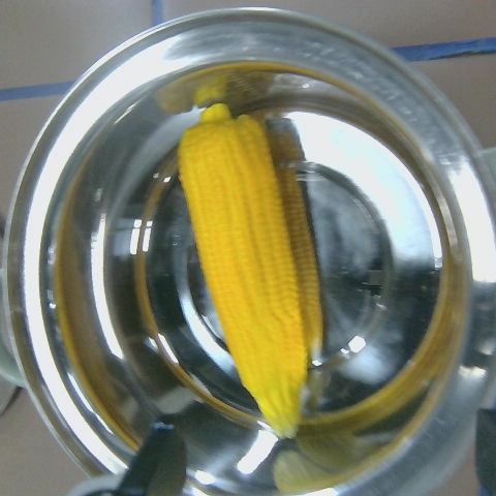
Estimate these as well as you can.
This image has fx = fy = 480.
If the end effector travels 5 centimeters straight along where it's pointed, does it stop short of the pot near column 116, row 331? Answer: yes
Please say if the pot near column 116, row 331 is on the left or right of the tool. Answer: From the hand's current position, the pot near column 116, row 331 is to the left.
